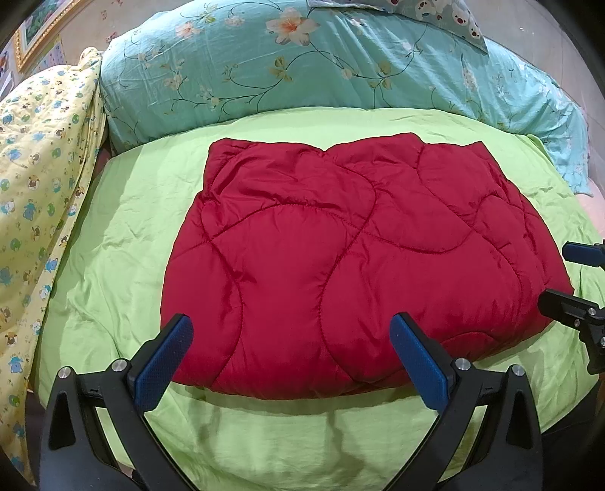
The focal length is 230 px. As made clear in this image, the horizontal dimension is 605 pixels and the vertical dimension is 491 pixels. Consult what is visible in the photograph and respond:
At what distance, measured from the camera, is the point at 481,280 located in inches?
6.03

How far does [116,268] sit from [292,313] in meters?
0.33

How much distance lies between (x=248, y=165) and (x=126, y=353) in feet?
0.94

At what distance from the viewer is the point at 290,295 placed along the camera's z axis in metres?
0.17

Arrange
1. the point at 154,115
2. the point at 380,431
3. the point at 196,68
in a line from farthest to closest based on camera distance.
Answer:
1. the point at 154,115
2. the point at 196,68
3. the point at 380,431

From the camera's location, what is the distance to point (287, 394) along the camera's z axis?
159 millimetres

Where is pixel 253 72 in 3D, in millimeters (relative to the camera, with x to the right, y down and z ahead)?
(-90, -409, 423)

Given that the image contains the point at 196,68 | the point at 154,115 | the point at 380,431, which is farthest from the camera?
the point at 154,115

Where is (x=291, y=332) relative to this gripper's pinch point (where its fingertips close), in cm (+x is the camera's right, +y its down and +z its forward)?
(0.0, 2.4, 2.8)

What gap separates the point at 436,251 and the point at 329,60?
19.82 inches

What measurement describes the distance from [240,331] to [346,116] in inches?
20.76

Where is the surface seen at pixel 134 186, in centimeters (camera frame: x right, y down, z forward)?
(-36.4, -14.5, 43.7)

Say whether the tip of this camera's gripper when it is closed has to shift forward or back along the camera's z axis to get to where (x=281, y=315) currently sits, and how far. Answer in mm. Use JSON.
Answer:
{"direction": "forward", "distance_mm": 35}

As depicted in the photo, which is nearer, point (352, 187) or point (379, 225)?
point (379, 225)

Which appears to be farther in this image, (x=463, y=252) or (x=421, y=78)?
(x=421, y=78)

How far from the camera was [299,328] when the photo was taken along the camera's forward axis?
0.523ft

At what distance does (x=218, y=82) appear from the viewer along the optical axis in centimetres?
43.4

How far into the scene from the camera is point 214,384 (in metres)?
0.16

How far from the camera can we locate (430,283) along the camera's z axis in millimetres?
159

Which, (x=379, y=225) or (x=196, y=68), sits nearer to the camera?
(x=379, y=225)

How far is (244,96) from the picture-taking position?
0.47 metres

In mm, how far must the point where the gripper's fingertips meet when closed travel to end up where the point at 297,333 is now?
37

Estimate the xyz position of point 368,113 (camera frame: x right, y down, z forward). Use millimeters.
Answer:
(192, -339, 492)

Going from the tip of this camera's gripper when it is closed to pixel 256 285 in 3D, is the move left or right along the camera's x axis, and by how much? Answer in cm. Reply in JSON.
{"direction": "left", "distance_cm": 2.8}

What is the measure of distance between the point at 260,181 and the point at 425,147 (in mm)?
234

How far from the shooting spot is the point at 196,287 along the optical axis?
18.6cm

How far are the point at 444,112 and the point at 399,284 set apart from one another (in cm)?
61.8
